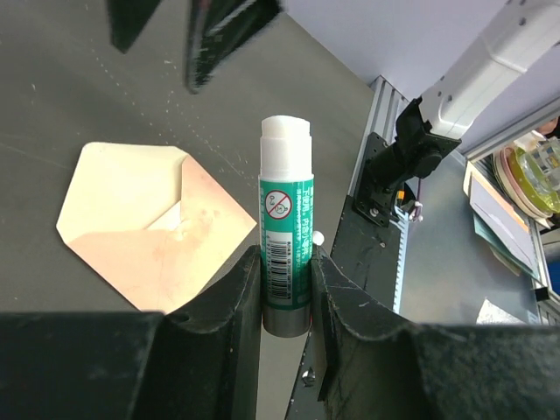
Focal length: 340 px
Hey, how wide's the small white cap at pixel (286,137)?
17 mm.
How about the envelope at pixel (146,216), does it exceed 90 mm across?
Yes.
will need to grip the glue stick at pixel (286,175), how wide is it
19 mm.
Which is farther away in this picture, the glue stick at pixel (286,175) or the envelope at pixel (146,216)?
The envelope.
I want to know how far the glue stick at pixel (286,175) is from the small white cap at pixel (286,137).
12 mm.
